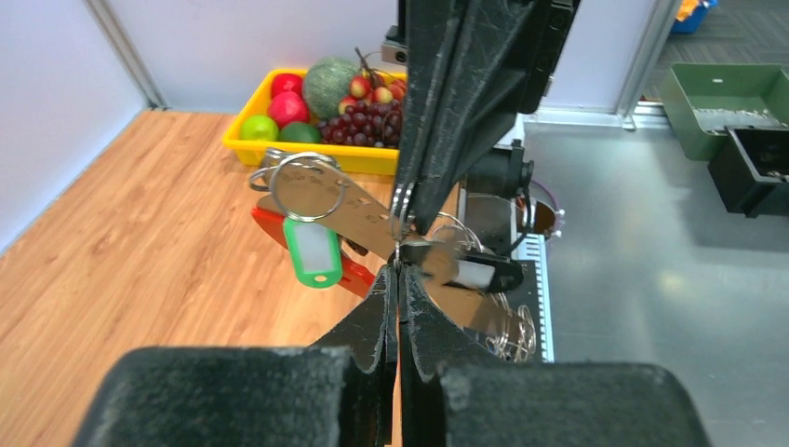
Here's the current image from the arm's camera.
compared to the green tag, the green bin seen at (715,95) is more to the right in this shot.
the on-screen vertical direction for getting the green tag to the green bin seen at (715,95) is up
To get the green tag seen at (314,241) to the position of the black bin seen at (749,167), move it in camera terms 20 in to the right, 4 in up and 16 in forward.
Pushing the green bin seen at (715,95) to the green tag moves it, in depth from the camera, closer
